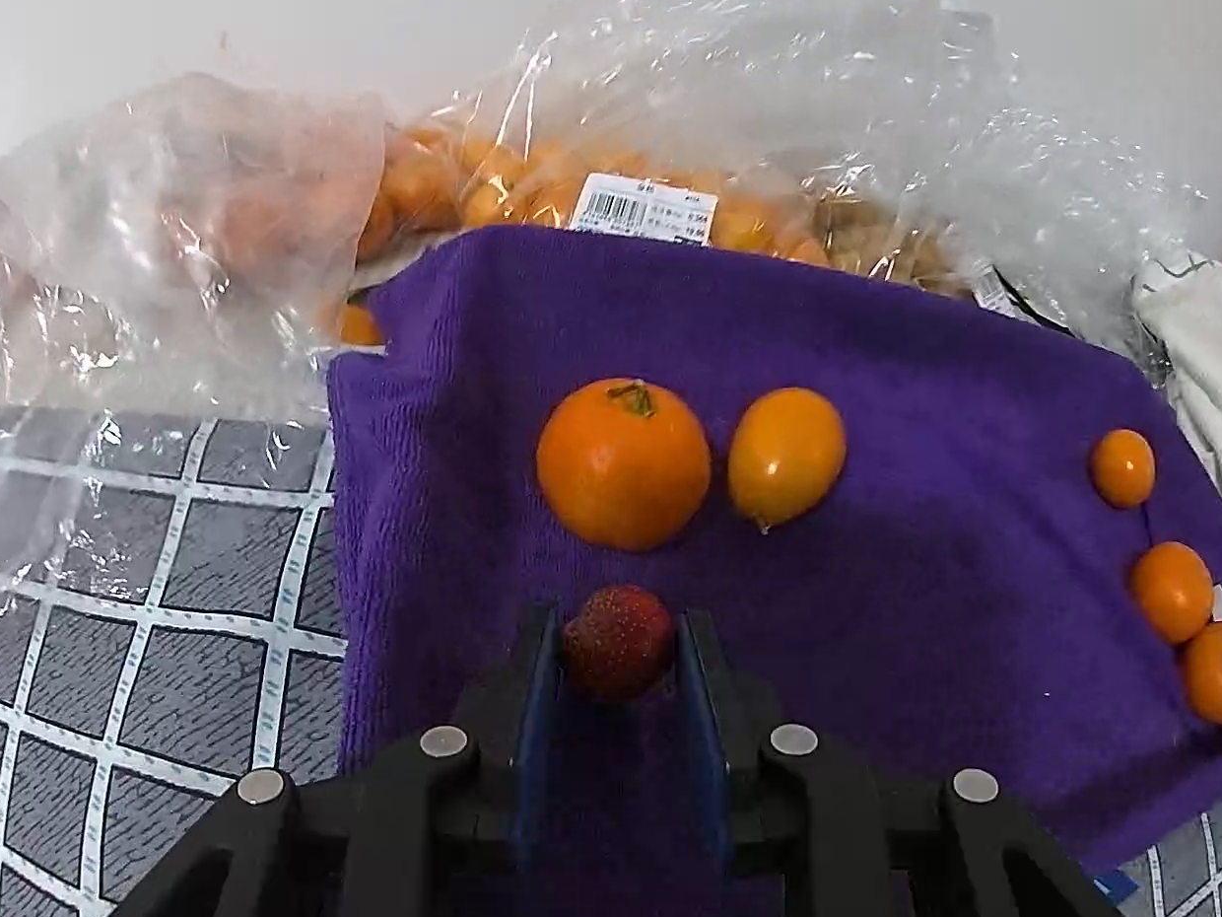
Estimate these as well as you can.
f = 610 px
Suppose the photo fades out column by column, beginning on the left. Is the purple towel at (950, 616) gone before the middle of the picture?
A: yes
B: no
B
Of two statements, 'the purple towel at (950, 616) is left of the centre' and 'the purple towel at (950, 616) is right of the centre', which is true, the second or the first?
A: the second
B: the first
A
